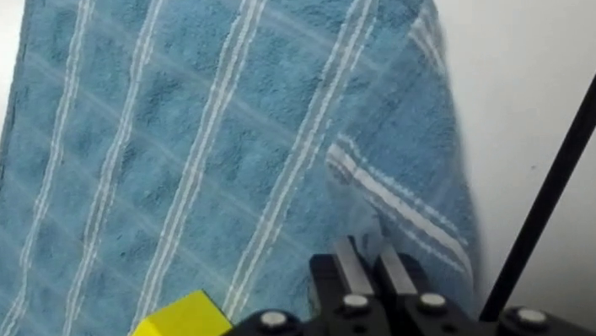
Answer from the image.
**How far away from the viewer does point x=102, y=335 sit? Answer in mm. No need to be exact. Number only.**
394

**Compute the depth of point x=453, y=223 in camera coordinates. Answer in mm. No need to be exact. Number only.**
252

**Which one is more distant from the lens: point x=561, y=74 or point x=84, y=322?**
point x=84, y=322

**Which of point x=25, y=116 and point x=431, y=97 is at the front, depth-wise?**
point x=431, y=97

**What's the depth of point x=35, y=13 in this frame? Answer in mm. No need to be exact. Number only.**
380

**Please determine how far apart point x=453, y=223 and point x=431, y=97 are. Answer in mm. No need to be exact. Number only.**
54

